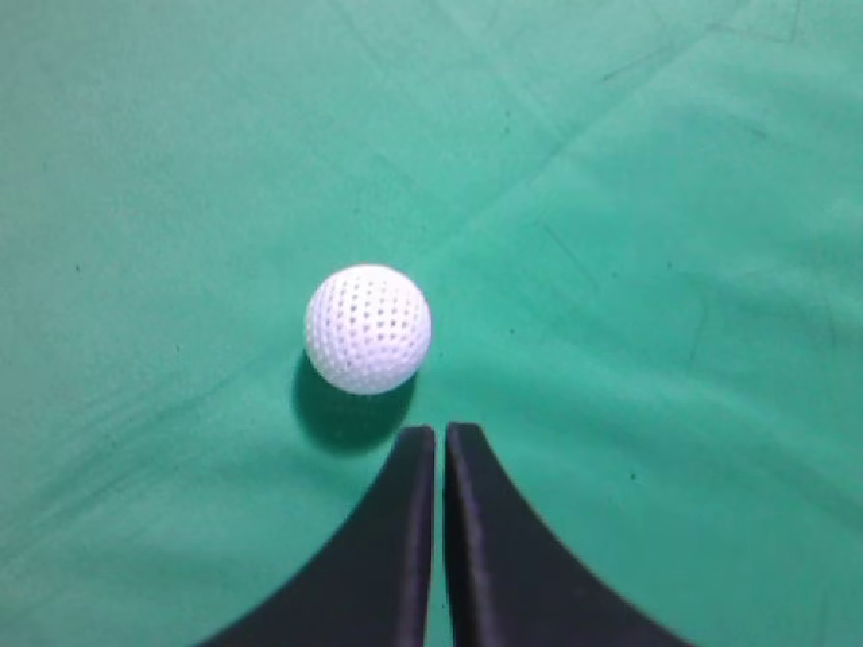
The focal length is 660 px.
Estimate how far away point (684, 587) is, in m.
0.228
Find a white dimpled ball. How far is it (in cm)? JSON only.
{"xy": [367, 316], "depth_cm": 19.2}
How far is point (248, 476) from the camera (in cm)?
22.6
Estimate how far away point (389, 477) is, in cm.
9.5
